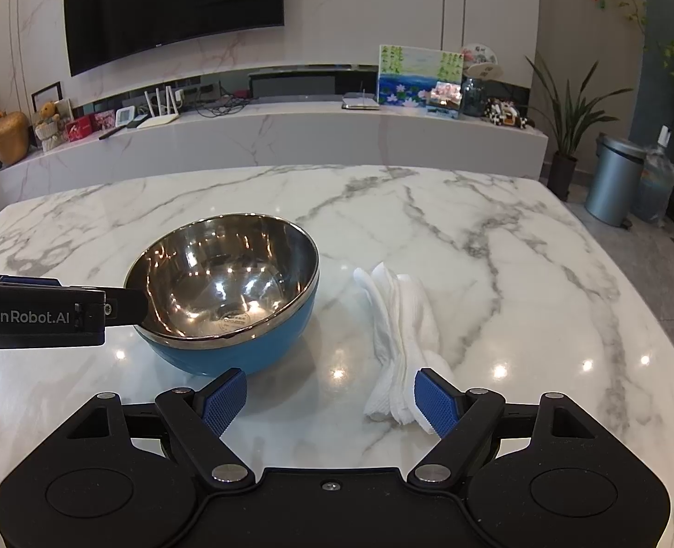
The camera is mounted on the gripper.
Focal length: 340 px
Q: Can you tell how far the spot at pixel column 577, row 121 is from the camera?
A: ~1.19 meters.
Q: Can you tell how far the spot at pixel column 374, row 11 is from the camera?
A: ~1.20 meters.
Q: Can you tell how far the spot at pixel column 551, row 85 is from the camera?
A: ~1.25 meters.
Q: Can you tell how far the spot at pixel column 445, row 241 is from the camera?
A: ~0.36 meters.
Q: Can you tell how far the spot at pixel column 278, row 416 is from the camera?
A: ~0.20 meters.
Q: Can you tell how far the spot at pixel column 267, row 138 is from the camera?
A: ~1.35 meters.
